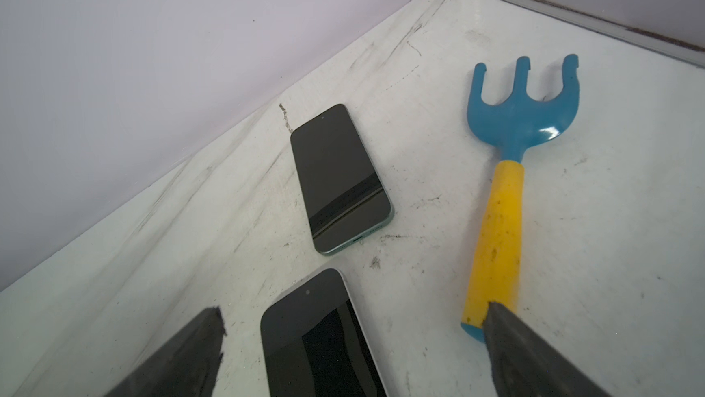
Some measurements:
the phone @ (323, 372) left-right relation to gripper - Left.
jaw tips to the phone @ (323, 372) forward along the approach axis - 0.04 metres.
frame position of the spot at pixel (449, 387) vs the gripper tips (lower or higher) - Lower.
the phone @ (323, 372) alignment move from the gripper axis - Left by 0.02 metres / down by 0.10 metres.
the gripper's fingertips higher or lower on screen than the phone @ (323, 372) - Higher.
